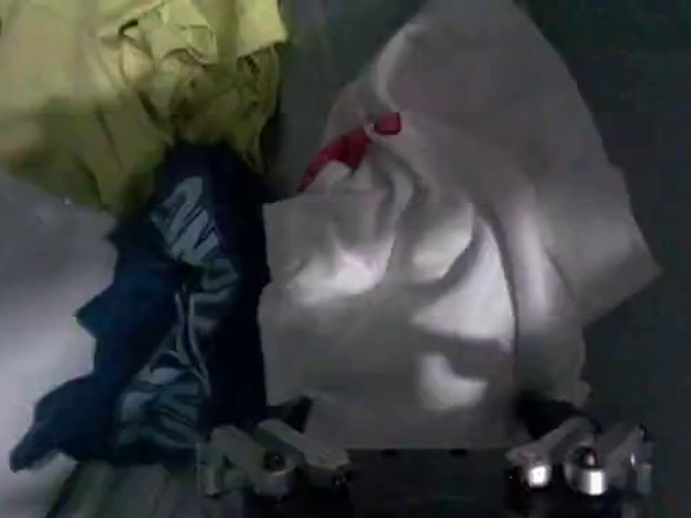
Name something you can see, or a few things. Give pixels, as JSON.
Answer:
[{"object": "navy garment", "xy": [166, 338]}]

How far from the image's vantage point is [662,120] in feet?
0.713

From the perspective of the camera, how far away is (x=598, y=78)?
23.5 centimetres

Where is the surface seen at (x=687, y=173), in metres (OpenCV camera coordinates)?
(0.165, -0.041, 0.210)

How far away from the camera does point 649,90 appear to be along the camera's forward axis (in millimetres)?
221

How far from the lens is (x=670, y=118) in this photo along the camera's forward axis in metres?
0.215

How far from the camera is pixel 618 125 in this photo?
0.228 m

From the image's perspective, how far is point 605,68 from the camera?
0.234m

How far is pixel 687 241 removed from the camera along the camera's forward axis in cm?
20.9

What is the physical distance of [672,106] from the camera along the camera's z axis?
0.215 m
